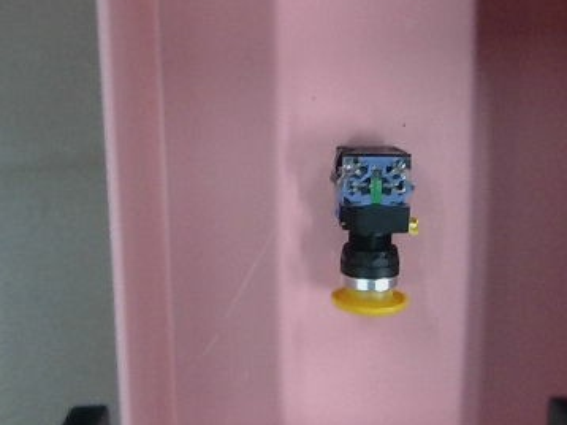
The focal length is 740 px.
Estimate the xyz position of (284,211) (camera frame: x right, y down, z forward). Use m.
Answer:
(0.000, -0.001, 0.369)

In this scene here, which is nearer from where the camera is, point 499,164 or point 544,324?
point 499,164

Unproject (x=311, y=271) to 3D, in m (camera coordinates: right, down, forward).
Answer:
(0.014, 0.030, 0.379)

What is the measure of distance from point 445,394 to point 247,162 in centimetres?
16.5

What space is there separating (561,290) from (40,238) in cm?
26.9

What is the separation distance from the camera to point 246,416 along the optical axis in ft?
1.301

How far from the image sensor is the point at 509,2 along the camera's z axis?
13.80 inches

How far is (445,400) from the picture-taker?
1.327ft

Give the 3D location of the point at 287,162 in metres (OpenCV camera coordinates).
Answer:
(0.002, -0.025, 0.363)

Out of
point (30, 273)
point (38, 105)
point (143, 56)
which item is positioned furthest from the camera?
point (30, 273)

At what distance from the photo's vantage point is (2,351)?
384 millimetres

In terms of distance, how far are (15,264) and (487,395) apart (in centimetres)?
25.7

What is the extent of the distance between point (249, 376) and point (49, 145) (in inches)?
6.15

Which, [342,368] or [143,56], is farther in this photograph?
[342,368]

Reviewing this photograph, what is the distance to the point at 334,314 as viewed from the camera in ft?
1.267

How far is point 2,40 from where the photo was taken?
0.342 meters

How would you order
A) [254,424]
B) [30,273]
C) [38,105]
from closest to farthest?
[38,105]
[30,273]
[254,424]

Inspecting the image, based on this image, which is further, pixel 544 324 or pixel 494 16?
pixel 544 324

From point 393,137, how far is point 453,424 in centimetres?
16.2

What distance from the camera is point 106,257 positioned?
37.2 cm

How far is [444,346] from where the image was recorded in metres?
0.396

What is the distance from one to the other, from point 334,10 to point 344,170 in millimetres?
77

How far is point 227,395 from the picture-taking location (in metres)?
0.393
